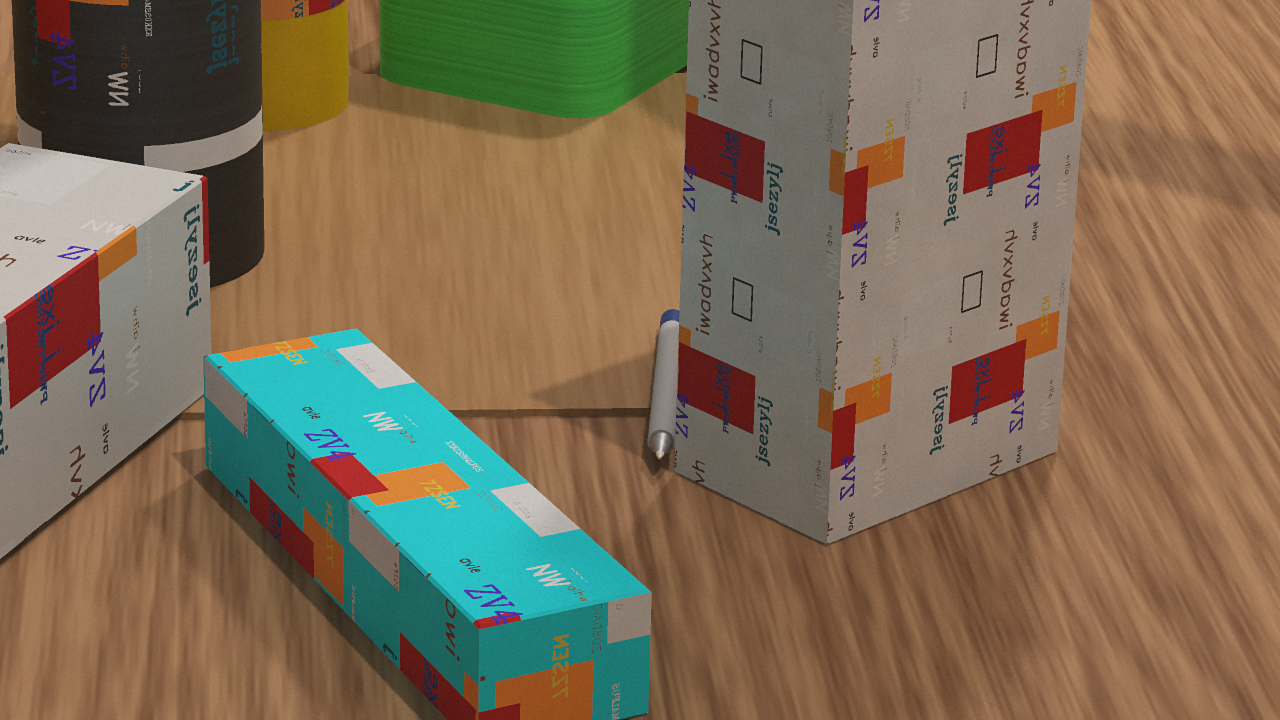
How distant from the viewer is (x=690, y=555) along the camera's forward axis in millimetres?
1025

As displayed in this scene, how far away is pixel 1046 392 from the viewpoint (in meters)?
1.078

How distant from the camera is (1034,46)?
1026 mm

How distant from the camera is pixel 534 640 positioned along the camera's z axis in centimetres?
91.9

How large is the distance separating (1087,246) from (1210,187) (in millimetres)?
74

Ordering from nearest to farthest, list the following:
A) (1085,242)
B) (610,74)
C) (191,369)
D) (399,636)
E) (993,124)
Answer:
(399,636) < (993,124) < (191,369) < (1085,242) < (610,74)

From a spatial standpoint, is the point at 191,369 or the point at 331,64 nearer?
the point at 191,369

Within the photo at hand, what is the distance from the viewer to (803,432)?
1027 mm

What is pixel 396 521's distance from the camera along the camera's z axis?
0.961m

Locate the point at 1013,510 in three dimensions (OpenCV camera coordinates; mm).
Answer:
(103, 42, 1056)

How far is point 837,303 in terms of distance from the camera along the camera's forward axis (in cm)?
100.4

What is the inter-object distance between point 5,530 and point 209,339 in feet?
0.387

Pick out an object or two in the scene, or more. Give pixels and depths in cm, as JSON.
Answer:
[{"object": "box", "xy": [426, 534], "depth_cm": 95.4}]

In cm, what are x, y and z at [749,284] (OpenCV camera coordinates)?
(3.0, -2.0, 102.8)

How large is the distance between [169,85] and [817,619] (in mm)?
287

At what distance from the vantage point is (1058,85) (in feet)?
3.406

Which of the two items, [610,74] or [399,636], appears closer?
[399,636]

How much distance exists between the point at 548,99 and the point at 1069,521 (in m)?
0.346
